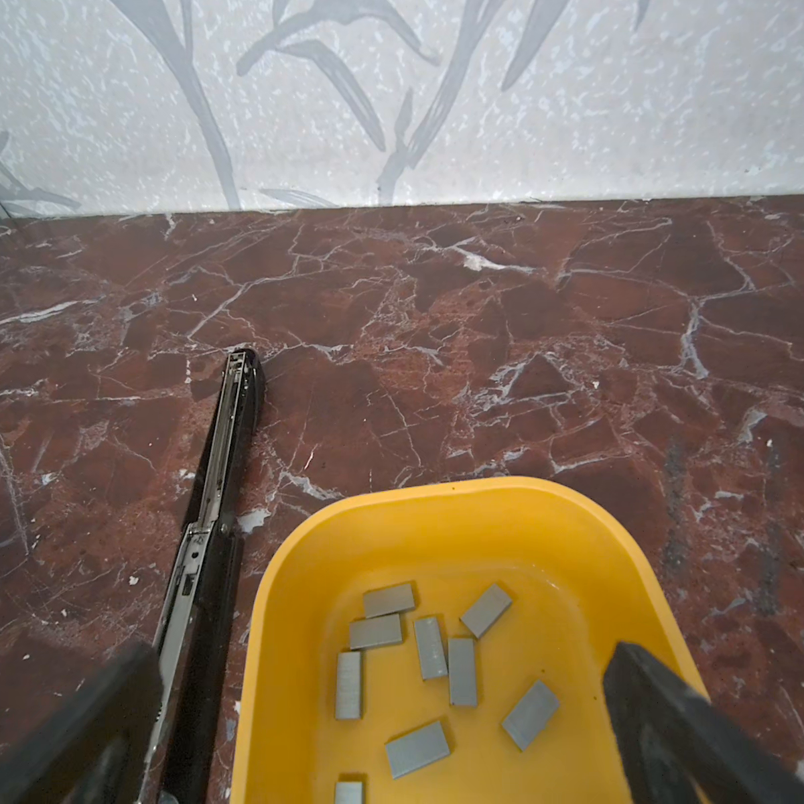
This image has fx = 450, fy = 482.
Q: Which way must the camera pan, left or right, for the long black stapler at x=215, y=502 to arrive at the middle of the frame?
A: Left.
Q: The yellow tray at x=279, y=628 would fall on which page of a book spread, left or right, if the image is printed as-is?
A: Left.
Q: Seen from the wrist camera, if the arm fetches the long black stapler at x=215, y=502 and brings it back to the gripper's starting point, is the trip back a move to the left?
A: No.
